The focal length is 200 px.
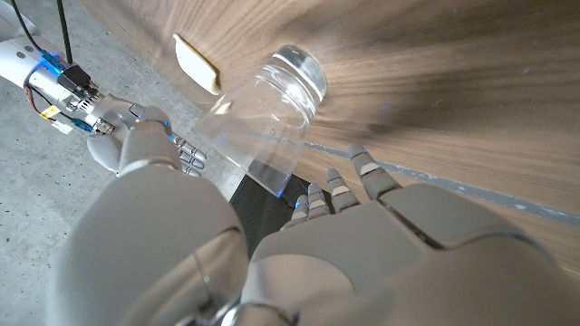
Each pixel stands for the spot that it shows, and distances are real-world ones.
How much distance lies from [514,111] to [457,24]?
0.187 feet

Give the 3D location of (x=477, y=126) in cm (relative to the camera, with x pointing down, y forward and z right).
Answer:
(-2.5, 13.0, 12.4)

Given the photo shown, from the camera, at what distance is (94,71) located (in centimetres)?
70.7

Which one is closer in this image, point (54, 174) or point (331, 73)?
point (331, 73)

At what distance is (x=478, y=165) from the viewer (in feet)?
0.510

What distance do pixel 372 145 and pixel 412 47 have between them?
12.2 centimetres

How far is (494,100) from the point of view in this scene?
4.38 inches

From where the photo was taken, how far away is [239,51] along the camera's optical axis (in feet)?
0.808

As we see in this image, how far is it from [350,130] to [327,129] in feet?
0.126

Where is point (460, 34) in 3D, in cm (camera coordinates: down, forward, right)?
(-5.9, 9.7, 8.5)

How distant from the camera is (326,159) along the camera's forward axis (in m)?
0.369

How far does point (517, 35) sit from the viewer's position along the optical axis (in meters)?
0.086

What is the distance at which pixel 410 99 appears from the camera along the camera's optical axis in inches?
5.72

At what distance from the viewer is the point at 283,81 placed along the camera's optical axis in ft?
0.550

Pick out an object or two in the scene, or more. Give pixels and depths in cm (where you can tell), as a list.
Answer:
- cup [267,109]
- sponge [197,63]: 33.8 cm

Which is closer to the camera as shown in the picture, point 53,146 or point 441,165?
point 441,165

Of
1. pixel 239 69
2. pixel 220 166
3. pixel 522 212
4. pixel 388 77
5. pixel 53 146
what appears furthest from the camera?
pixel 220 166

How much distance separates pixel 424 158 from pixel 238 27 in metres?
0.219
